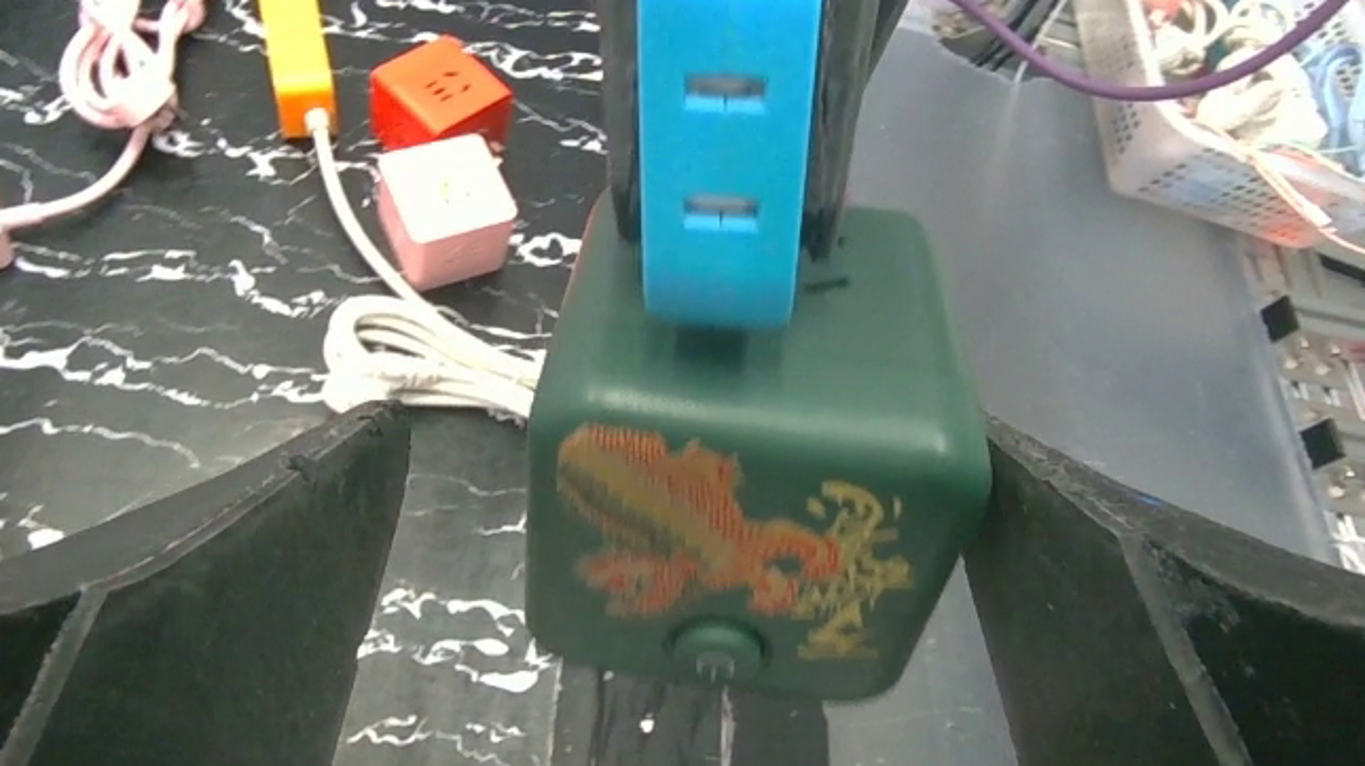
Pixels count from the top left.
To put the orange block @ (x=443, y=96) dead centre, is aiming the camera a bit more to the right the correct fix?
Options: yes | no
no
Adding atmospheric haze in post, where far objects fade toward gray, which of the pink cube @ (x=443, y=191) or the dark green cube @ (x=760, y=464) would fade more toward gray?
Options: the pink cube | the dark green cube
the pink cube
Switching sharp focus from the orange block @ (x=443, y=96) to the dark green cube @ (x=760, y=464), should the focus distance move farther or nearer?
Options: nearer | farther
nearer
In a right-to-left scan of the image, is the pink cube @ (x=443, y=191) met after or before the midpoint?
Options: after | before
after
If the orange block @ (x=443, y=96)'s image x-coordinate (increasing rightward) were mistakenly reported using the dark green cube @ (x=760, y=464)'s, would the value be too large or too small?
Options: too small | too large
too large
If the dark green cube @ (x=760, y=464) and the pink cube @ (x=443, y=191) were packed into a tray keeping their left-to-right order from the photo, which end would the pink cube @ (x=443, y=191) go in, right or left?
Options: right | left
left
